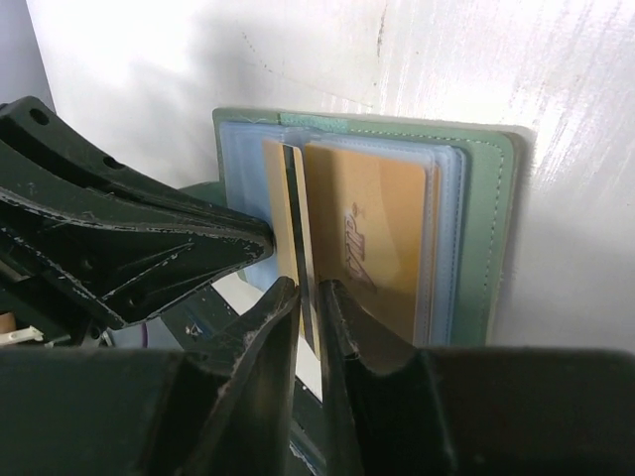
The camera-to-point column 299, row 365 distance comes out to 23.0cm.
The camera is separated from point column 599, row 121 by 8.6cm.
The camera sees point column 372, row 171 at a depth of 12.8cm.
